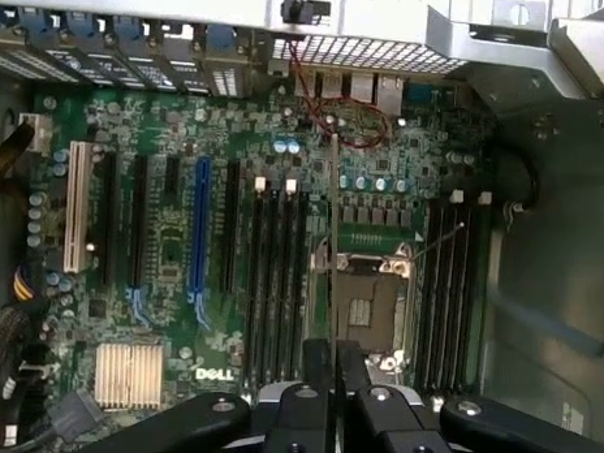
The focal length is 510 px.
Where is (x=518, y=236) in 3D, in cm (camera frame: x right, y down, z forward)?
(14.4, 0.6, 34.3)

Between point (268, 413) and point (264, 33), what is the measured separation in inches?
6.02

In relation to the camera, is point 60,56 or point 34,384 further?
point 34,384

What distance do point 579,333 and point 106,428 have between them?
30.2 centimetres

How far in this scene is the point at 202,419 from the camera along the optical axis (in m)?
0.097

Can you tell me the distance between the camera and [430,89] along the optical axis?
358mm

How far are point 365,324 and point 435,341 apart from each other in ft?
0.176

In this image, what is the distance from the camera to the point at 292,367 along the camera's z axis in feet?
1.192

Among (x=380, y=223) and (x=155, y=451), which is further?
(x=380, y=223)

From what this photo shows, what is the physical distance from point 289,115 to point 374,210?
0.087m

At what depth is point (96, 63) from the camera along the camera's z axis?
0.270 m

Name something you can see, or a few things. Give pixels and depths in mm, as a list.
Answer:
- CPU socket (367, 302): 367 mm

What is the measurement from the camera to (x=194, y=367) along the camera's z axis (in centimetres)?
35.7

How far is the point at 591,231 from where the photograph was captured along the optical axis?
0.866 feet

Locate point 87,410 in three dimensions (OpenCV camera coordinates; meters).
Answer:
(-0.147, 0.126, 0.350)

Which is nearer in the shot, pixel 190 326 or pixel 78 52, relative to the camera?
pixel 78 52

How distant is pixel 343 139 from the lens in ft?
1.158

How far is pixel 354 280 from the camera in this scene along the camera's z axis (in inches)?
14.32
